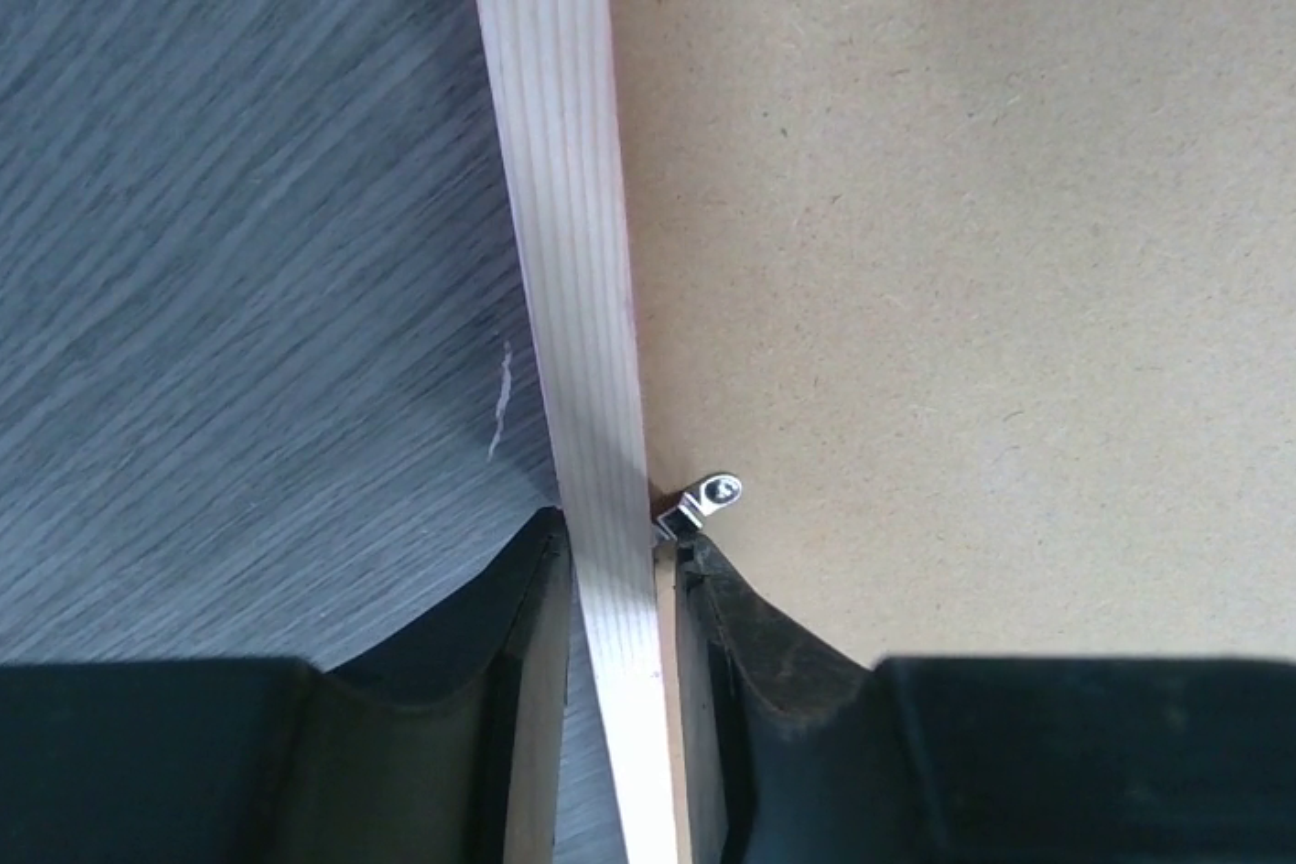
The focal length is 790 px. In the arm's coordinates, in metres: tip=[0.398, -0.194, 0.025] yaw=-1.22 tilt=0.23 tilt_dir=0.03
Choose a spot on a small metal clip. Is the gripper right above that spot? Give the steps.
Small metal clip: pixel (712, 493)
Where the gripper would land: (623, 538)
Gap right in the image ≈ 0.017 m
Gap up in the image ≈ 0.006 m
Image right, in the arm's axes = (cos(yaw), sin(yaw)) = (cos(-1.22), sin(-1.22)) = (0.344, -0.939)
Image up, in the arm's axes = (-sin(yaw), cos(yaw)) = (0.939, 0.344)
Move = gap right · image right + gap up · image up = 0.017 · (0.344, -0.939) + 0.006 · (0.939, 0.344) = (0.011, -0.014) m
Goal = tip + move = (0.398, -0.194) + (0.011, -0.014) = (0.409, -0.208) m
Distance to move = √(0.011² + (-0.014)²) = 0.018 m
Lined up (within 0.02 m)? 0.018 < 0.02, so yes
